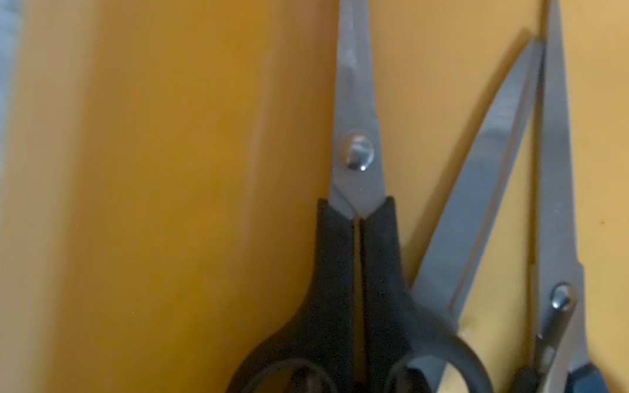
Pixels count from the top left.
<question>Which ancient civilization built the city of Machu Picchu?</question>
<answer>The Inca.</answer>
<question>If I'm looking through this camera, how far away is the surface at (582, 214)?</question>
<answer>Roughly 4.4 in</answer>
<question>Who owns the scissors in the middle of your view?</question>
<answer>I can't tell who owns them from the photo.</answer>
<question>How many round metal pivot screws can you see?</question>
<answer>Two.</answer>
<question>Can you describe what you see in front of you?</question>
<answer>I see cutting tools with silver metal blades against a yellow-orange surface. Scissors with black handles are near the middle, with more blades to their right. The picture is a bit blurry, and some of the tools run out of view.</answer>
